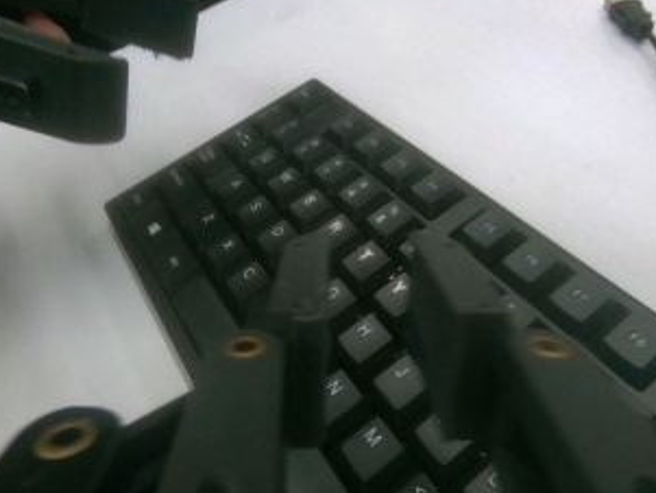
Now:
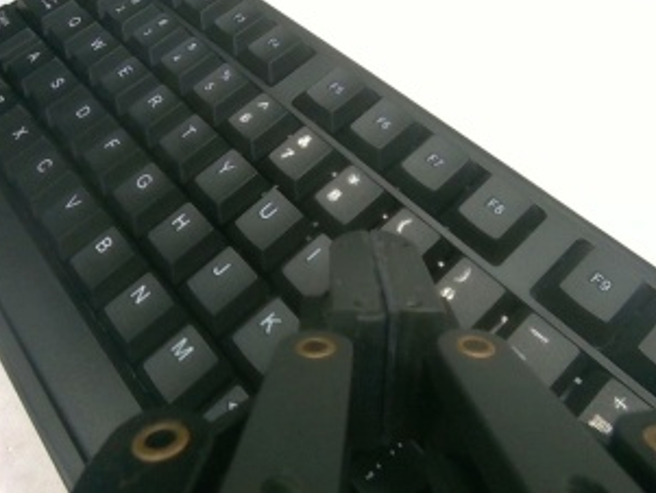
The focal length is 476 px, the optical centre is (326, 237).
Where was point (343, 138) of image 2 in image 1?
[496, 270]
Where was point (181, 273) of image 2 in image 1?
[367, 373]
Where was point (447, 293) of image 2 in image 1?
hidden
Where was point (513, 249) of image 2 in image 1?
[654, 378]
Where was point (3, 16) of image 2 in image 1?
[209, 150]
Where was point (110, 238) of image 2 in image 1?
hidden
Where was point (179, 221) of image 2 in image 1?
[364, 329]
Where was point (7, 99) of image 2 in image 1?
[217, 217]
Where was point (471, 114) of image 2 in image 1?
[598, 249]
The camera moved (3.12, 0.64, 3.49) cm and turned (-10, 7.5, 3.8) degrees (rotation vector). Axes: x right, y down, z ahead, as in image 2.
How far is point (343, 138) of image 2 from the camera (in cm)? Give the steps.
Match in image 1: (496, 270)
Lens distortion: small
With the camera's turn undone = (496, 270) rotated by (10, -7.5, -3.8) degrees = (428, 178)
Disparity in x = 428 - 343 = 85 px
Pixels from centre = 428 - 326 = 102 px
Depth = (focal length * move right - pixels from centre * move ahead) / disparity = (476 * 3.12 - 102 * 3.49) / 85 = (1485.12 - 355.98) / 85 = 1129.14 / 85 = 13.3 cm
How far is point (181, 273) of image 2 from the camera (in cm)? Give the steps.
Match in image 1: (367, 373)
Lens distortion: small
With the camera's turn undone = (367, 373) rotated by (10, -7.5, -3.8) degrees = (310, 285)
Disparity in x = 310 - 181 = 129 px
Pixels from centre = 310 - 326 = -16 px
Depth = (focal length * move right - pixels from centre * move ahead) / disparity = (476 * 3.12 - (-16) * 3.49) / 129 = (1485.12 - (-55.84)) / 129 = 1540.96 / 129 = 11.9 cm
